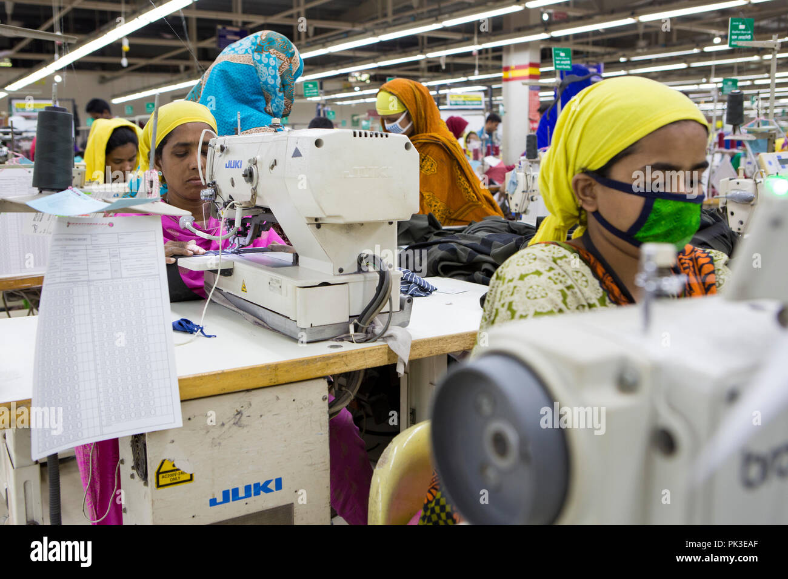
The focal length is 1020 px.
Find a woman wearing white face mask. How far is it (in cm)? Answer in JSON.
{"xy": [434, 154], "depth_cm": 331.6}
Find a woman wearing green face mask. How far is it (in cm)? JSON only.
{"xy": [611, 212], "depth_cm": 153.4}
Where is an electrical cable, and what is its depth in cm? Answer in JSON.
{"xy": [54, 489], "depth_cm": 161.9}
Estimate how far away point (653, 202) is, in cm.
148.5
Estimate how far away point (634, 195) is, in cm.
150.4
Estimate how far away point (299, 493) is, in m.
1.810
